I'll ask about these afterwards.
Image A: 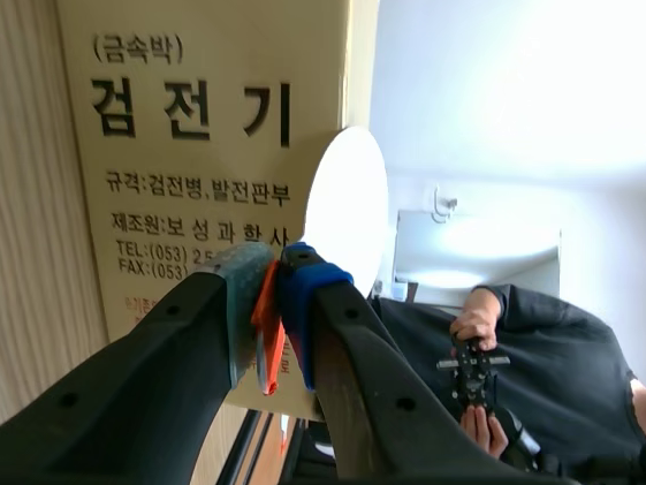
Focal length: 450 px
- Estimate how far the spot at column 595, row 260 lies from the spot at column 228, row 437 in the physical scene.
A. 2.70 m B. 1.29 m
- A.
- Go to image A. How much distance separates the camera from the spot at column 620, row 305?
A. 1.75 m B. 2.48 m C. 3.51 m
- B.
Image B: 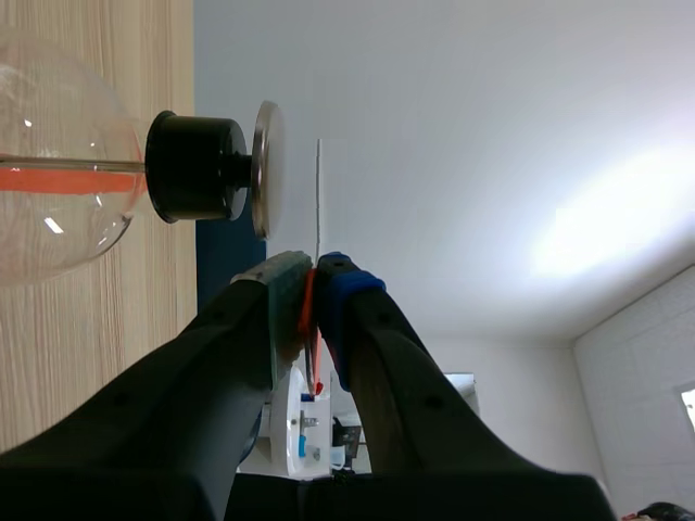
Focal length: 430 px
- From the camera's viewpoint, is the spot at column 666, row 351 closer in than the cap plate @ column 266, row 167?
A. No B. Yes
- A.
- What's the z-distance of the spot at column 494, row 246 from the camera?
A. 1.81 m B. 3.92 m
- A.
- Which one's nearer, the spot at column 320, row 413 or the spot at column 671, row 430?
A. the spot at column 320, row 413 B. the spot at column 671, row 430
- B.
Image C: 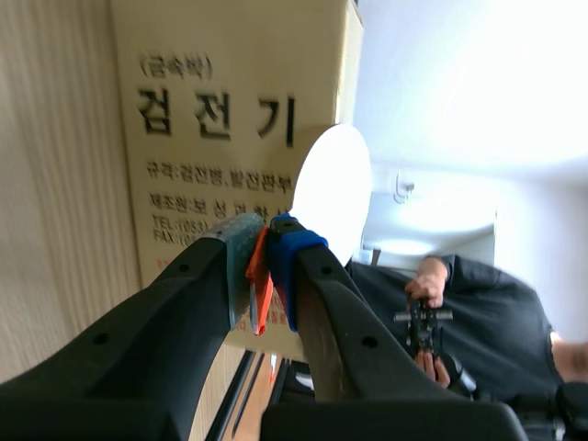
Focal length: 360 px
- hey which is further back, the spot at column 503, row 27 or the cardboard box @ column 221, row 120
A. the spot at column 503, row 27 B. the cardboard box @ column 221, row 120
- A.
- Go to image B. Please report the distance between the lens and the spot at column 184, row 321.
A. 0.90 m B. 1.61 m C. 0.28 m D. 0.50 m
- D.
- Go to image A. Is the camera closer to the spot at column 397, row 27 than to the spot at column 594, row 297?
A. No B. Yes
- B.
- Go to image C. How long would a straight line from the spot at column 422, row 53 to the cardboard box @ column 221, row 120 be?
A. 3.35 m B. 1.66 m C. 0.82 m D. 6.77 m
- B.
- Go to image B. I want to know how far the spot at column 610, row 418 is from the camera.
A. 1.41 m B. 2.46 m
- B.
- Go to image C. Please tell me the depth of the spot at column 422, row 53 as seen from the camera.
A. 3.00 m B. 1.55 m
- B.
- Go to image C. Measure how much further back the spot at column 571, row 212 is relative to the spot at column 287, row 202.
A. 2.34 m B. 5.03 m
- A.
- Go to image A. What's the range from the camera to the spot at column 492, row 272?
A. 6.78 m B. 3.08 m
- B.
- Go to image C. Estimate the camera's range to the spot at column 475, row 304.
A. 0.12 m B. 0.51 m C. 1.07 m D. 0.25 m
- C.
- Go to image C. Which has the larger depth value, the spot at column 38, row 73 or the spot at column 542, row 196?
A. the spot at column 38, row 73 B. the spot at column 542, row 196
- B.
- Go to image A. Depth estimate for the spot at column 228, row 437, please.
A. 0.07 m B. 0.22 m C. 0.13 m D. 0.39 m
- D.
